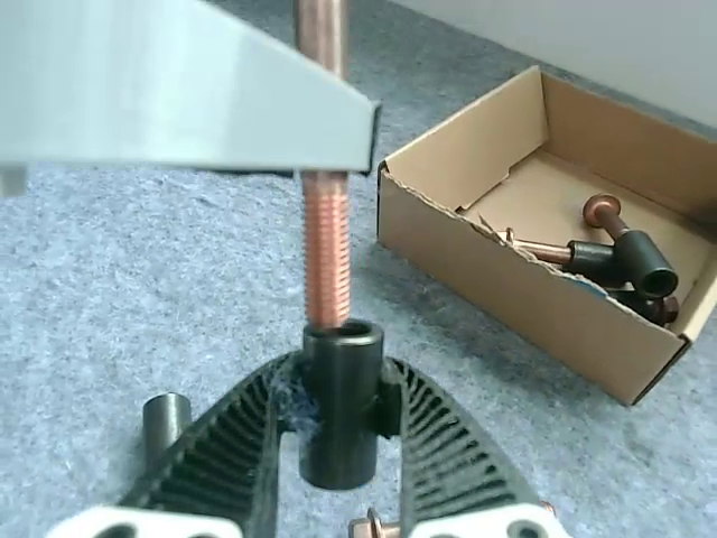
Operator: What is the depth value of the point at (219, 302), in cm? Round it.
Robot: 25 cm
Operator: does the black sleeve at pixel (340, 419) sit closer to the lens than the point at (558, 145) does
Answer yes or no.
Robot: yes
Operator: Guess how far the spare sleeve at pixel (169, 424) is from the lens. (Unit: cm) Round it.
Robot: 19 cm
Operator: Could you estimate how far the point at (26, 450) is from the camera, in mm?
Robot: 195 mm
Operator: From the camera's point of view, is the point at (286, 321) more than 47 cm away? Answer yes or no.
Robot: no
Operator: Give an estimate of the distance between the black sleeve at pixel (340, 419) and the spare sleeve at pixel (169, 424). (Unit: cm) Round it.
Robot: 11 cm
